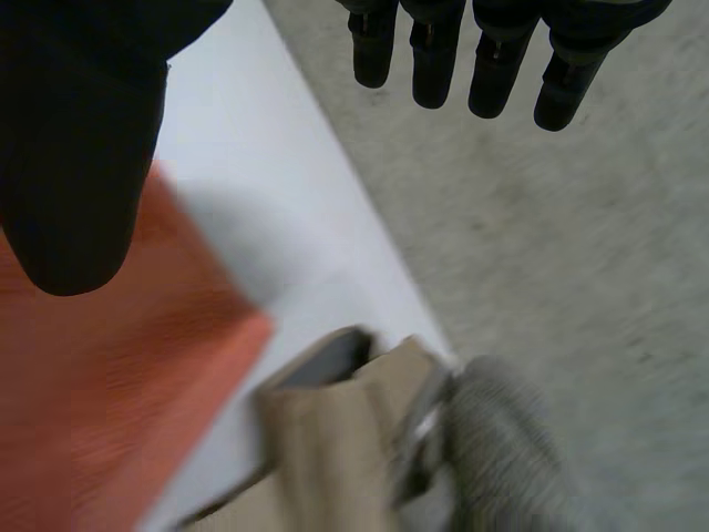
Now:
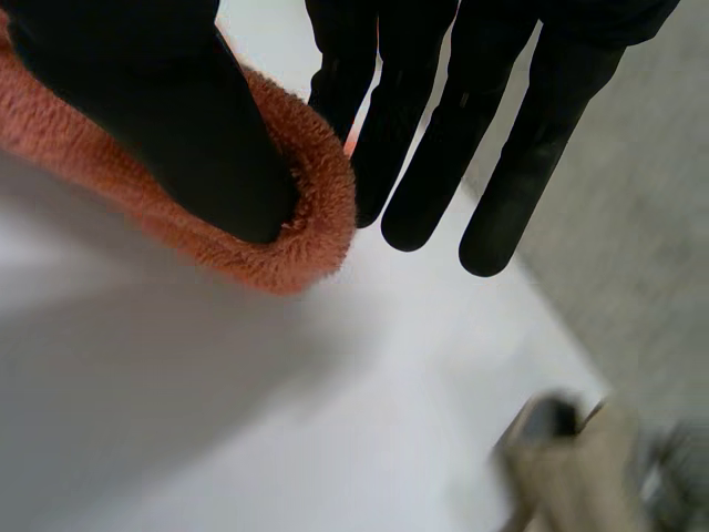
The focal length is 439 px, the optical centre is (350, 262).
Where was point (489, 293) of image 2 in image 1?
[312, 215]
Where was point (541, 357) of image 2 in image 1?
[363, 290]
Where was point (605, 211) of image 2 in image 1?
[453, 144]
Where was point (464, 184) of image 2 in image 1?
[316, 97]
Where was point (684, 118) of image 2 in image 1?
[536, 54]
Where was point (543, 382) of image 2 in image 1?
[356, 316]
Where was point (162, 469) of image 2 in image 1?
out of view
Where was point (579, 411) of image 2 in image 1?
[373, 348]
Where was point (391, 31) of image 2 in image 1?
out of view
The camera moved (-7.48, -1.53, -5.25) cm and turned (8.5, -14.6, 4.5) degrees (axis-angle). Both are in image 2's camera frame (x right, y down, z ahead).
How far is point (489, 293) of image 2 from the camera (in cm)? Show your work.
Same point in image 1: (312, 215)
Lens distortion: small
With the camera's turn undone = (312, 215) rotated by (-8.5, 14.6, -4.5) degrees = (424, 279)
Disparity in x = 424 - 489 = -65 px
Pixels from centre = 424 - 350 = 74 px
Depth = (focal length * move right - pixels from centre * move ahead) / disparity = (439 * (-7.48) - 74 * (-5.25)) / (-65) = (-3283.72 - (-388.5)) / (-65) = -2895.22 / (-65) = 44.5 cm
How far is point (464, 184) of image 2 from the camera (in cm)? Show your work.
Same point in image 1: (316, 97)
Lens distortion: small
With the camera's turn undone = (316, 97) rotated by (-8.5, 14.6, -4.5) degrees = (418, 166)
Disparity in x = 418 - 464 = -46 px
Pixels from centre = 418 - 350 = 68 px
Depth = (focal length * move right - pixels from centre * move ahead) / disparity = (439 * (-7.48) - 68 * (-5.25)) / (-46) = (-3283.72 - (-357)) / (-46) = -2926.72 / (-46) = 63.6 cm
